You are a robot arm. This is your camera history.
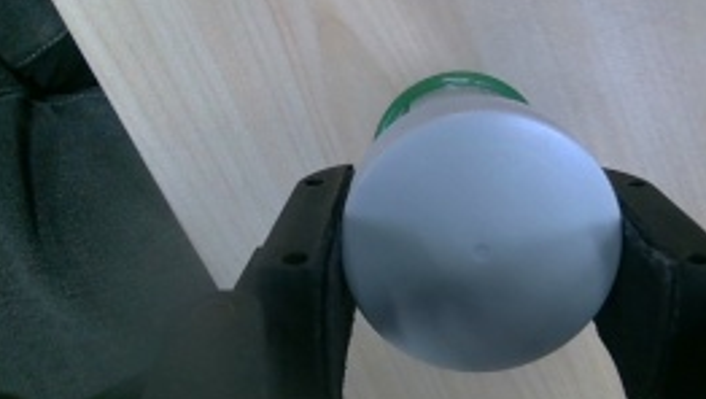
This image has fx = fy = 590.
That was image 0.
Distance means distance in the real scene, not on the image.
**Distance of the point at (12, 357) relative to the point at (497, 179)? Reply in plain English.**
About 10.8 inches apart.

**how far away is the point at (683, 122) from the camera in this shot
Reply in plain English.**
I'd say 6.5 inches.

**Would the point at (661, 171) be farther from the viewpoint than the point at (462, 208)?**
Yes.

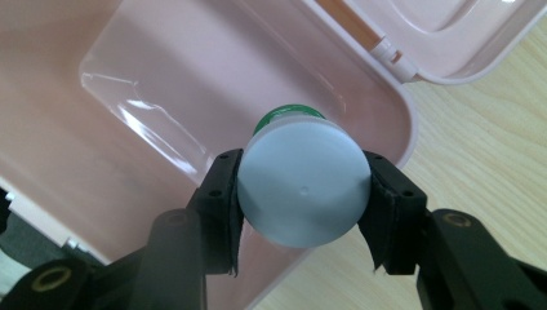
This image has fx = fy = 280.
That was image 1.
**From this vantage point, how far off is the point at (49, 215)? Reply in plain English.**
I'd estimate 5.4 inches.

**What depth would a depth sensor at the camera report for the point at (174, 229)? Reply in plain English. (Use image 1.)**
The camera is 2.6 inches from the point at (174, 229).

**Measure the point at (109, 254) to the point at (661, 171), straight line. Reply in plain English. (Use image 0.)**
About 9.0 inches, straight-line.

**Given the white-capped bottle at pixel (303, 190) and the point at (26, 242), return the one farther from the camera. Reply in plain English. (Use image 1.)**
My answer is the point at (26, 242).

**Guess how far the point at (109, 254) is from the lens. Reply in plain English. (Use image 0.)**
About 10.8 inches from the camera.

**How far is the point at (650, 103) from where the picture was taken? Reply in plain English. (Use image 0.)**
The camera is 6.5 inches from the point at (650, 103).

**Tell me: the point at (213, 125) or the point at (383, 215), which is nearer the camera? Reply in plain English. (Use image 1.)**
Going with the point at (383, 215).

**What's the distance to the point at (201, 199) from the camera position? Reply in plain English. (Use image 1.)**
It's roughly 2.9 inches from the lens.

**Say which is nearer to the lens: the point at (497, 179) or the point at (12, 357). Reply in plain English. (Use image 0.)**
The point at (497, 179), by the look of it.

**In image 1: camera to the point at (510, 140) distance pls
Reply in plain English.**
Roughly 9.7 inches from the viewpoint.

